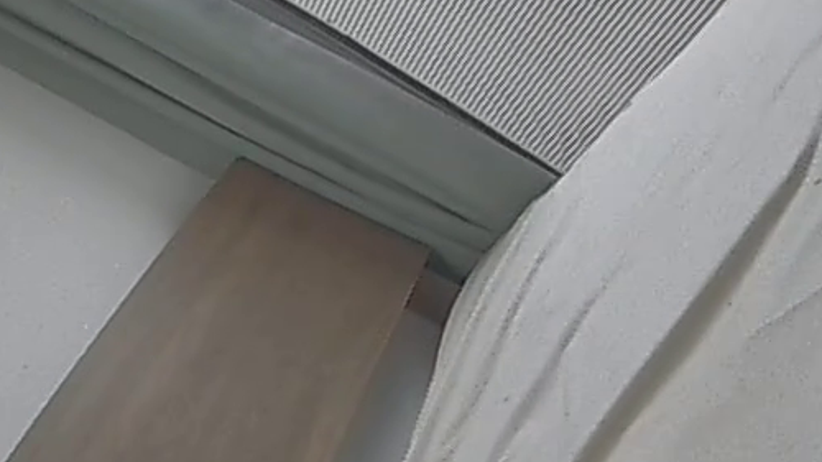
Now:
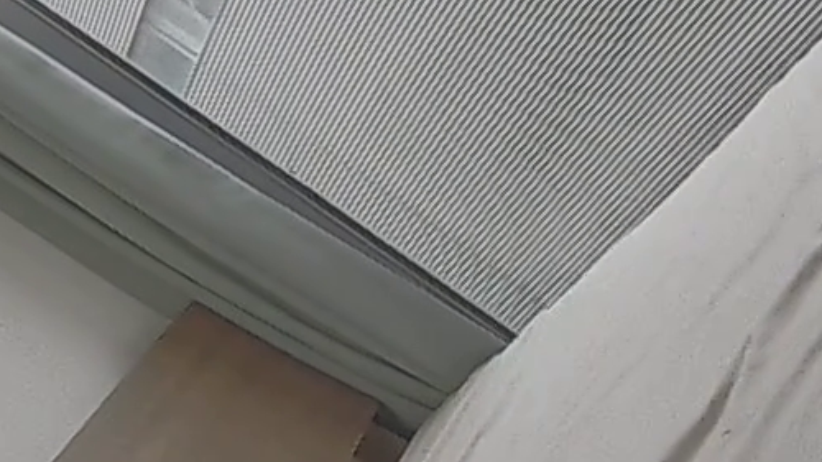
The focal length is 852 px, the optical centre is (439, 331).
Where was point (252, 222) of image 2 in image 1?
[295, 69]
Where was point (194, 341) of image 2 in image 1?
[241, 197]
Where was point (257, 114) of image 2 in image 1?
out of view
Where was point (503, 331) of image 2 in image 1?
[550, 169]
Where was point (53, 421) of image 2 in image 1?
[106, 283]
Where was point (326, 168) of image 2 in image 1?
[365, 14]
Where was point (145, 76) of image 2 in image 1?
out of view
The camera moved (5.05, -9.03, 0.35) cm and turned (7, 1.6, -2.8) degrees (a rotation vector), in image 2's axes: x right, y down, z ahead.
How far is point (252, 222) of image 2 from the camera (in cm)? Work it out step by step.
Same point in image 1: (295, 69)
Lens distortion: too large to triangulate
Depth by eye ≈ 134.1 cm
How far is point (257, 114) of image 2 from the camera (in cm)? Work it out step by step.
Same point in image 1: out of view, so can't triangulate
Depth by eye ≈ 141.8 cm
